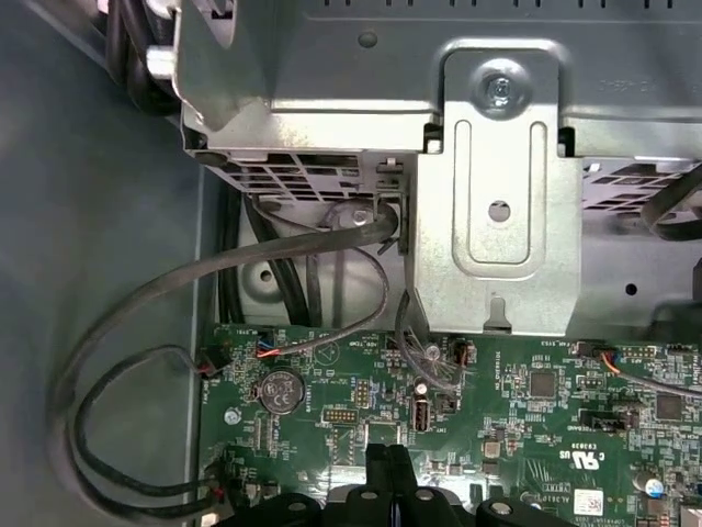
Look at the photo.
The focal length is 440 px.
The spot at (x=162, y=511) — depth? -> 13.9 cm
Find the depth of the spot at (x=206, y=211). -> 21.0 cm
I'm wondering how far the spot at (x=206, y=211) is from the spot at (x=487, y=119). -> 13.9 cm
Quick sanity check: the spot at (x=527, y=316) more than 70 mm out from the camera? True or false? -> True
